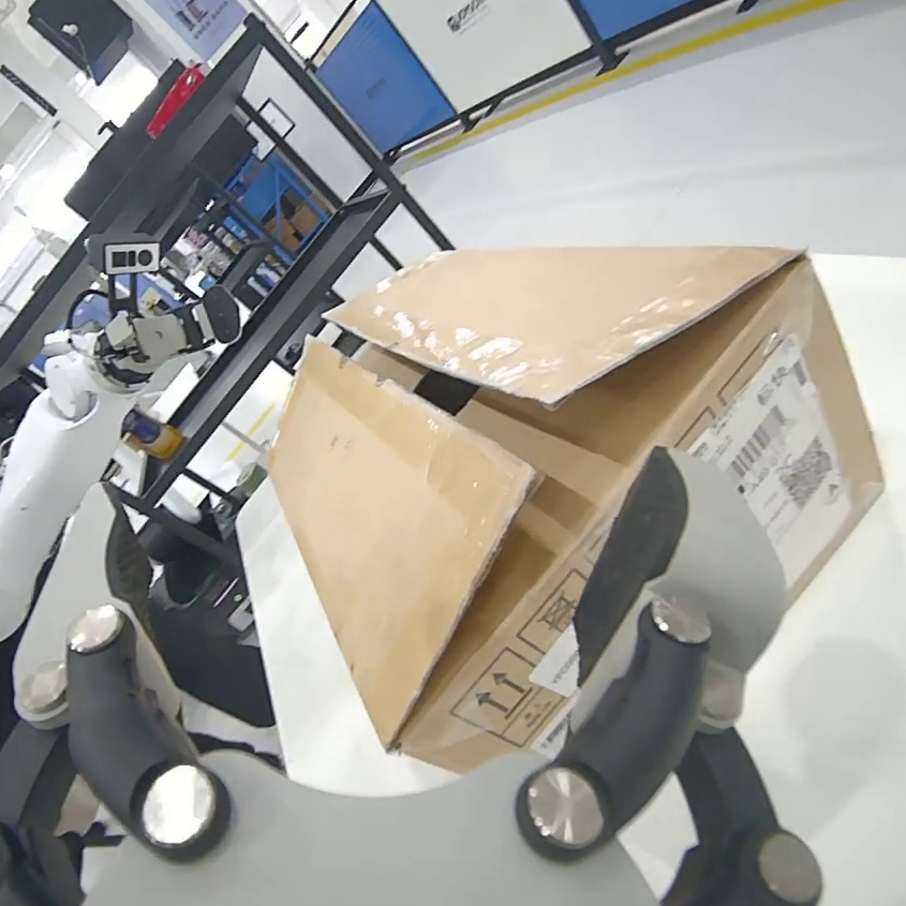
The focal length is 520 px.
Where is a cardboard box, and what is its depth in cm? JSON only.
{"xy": [448, 538], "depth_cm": 20.0}
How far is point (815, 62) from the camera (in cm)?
147.8
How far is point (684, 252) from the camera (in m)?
0.217
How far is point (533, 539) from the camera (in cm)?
19.6
